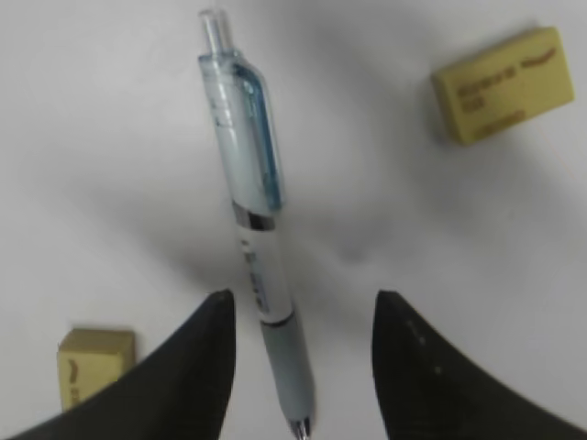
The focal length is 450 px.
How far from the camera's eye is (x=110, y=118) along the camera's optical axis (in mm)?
132

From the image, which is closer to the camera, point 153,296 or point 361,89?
point 361,89

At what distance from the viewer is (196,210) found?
0.465ft

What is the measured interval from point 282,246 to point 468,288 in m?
0.065

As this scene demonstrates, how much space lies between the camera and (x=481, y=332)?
16.0 centimetres

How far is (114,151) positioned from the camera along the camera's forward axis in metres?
0.135

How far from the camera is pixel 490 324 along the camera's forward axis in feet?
0.523

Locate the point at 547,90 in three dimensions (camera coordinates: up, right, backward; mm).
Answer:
(31, 68, -123)

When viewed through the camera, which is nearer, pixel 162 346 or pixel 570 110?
pixel 162 346

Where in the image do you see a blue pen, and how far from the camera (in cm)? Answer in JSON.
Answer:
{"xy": [251, 228], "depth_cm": 14.1}

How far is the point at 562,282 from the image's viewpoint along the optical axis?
155mm

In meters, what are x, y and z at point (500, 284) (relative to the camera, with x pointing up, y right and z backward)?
(-0.027, 0.070, -0.154)

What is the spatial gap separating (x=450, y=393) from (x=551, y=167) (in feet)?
0.316

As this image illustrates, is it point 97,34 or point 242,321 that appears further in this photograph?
point 242,321

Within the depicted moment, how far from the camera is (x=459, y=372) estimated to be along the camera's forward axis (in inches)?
3.14

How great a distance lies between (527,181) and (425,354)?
8.2 centimetres

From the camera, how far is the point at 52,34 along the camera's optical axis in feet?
0.406

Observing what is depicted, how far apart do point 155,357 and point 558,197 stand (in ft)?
0.420
